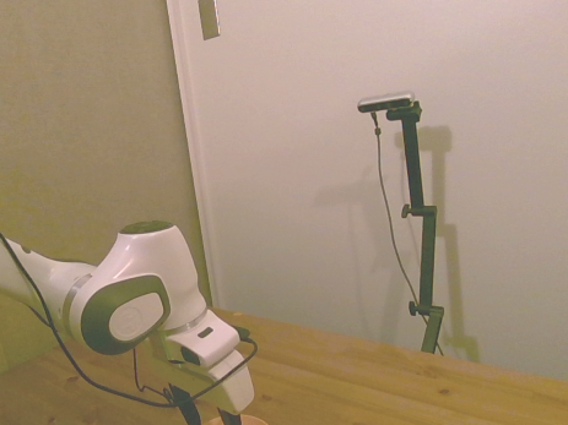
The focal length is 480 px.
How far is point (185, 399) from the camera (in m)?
0.725
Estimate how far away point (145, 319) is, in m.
0.550
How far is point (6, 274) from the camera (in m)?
0.561
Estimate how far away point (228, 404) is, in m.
0.613
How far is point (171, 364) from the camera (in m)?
0.685
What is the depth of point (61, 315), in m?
0.564
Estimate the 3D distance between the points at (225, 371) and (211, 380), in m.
0.041
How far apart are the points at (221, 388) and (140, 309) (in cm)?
15.7
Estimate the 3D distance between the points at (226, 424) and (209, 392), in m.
0.058
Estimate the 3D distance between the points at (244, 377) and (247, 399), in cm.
2.9
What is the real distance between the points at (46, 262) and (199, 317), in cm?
20.5
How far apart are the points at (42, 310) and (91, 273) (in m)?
0.092
